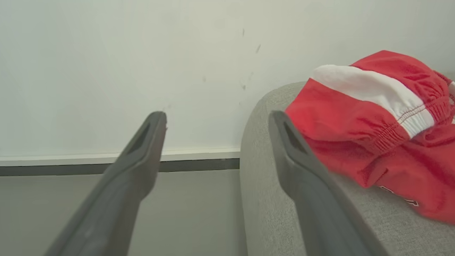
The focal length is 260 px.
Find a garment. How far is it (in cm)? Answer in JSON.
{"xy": [373, 108], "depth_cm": 20.6}
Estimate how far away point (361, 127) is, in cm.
20.8
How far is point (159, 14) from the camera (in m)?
0.51
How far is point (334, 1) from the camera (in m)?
0.50
